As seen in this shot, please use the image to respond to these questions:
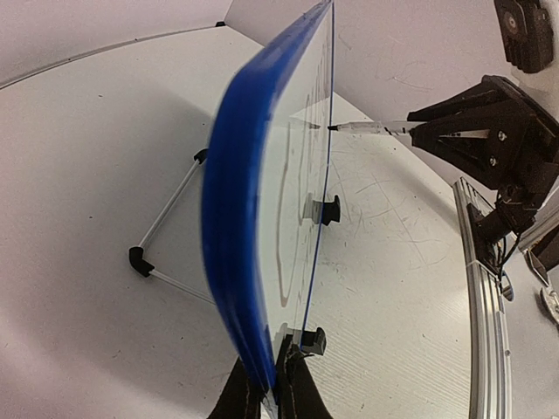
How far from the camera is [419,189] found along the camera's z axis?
0.54 m

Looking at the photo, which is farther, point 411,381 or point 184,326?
point 411,381

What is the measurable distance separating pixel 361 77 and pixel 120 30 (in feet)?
1.71

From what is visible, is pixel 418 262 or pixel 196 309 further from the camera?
pixel 418 262

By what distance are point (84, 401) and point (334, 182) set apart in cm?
38.0

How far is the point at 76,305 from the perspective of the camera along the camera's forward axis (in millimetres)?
171

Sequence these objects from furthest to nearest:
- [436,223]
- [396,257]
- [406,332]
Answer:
[436,223], [396,257], [406,332]

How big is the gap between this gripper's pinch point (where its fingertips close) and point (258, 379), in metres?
0.03

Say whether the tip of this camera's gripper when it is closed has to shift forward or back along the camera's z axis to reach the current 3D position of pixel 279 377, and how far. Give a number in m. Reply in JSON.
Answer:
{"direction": "back", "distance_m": 0.024}

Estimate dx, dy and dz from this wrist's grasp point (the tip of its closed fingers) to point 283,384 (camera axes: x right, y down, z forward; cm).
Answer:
(0.3, -0.4, -2.5)

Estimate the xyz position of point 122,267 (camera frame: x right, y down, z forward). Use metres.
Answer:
(-0.115, 0.049, 0.207)

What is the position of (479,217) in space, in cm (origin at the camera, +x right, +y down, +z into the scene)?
(47.1, 3.1, 56.1)

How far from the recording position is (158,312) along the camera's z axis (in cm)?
20.0

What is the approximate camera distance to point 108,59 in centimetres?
36.2

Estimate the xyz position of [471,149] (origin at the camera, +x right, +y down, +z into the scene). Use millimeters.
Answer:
(144, -39, 180)

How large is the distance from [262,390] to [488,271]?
576 mm

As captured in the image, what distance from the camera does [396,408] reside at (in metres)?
0.23

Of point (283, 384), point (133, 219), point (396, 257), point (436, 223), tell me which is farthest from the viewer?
point (436, 223)

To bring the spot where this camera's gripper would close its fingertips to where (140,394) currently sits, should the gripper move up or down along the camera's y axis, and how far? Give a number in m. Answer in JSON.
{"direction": "down", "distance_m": 0.075}

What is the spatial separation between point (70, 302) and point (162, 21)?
0.54m

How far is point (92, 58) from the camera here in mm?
347

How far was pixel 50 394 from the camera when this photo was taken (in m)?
0.12

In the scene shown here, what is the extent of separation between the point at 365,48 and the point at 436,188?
0.35m

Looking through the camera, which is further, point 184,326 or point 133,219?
point 133,219

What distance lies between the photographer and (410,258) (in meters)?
0.38

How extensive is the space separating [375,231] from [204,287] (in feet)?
0.81

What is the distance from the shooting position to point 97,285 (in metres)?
0.19
